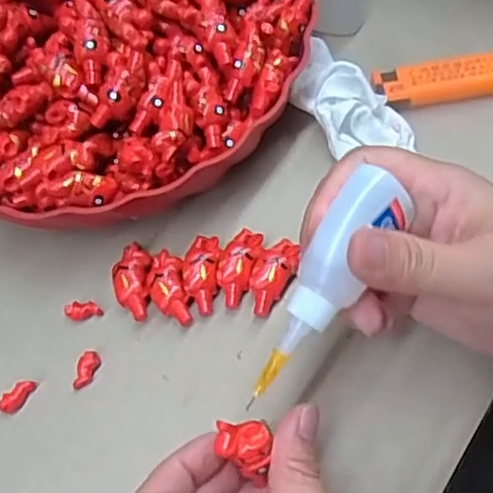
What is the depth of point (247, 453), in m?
0.239
